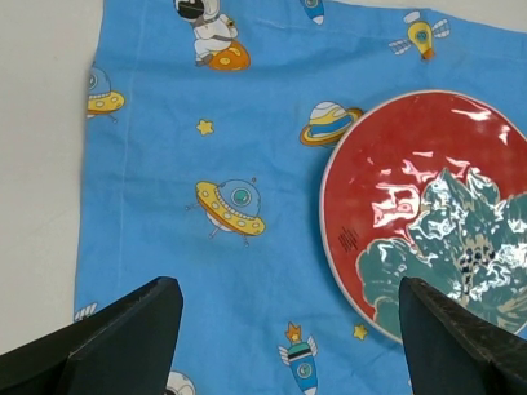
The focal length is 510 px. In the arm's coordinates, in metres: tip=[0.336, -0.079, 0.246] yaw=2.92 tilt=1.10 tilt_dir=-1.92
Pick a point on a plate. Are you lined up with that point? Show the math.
Plate: at (439, 212)
Spot straight below the gripper: (219, 313)
Gap right in the image ≈ 0.177 m
Gap up in the image ≈ 0.083 m
Image right, in the arm's axes = (cos(yaw), sin(yaw)) = (cos(2.92), sin(2.92)) = (-0.976, 0.220)
Image up, in the arm's axes = (-sin(yaw), cos(yaw)) = (-0.220, -0.976)
Move = gap right × image right + gap up × image up = 0.177 × (-0.976, 0.220) + 0.083 × (-0.220, -0.976) = (-0.191, -0.042) m
New position = tip + move = (0.336, -0.079) + (-0.191, -0.042) = (0.145, -0.121) m
Length of the move = √((-0.191)² + (-0.042)²) = 0.196 m
Lined up (within 0.02 m)? 0.196 ≥ 0.02, so no
